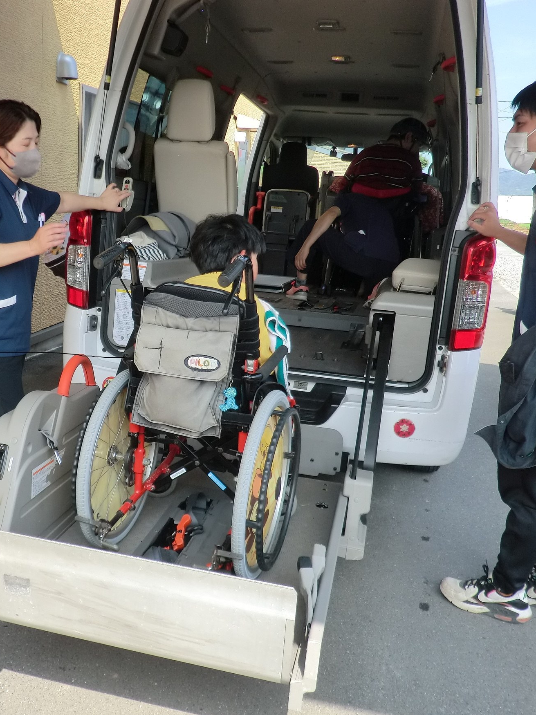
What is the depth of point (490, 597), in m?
2.477
